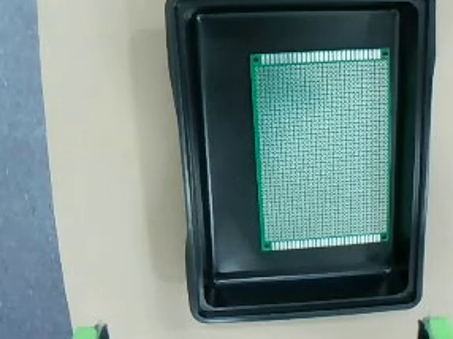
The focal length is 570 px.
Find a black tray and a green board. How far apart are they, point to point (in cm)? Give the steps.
Black tray: at (217, 26), depth ≈ 30.5 cm
Green board: at (322, 102), depth ≈ 32.1 cm
Difference across the image ≈ 7.0 cm
Depth difference = 32.1 - 30.5 = 1.6 cm
Straight-line distance = √(difference across the image² + depth difference²) = √(7.0² + 1.6²) = 7.2 cm
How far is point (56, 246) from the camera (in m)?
1.266
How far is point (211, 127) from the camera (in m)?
0.321
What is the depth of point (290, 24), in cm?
30.6
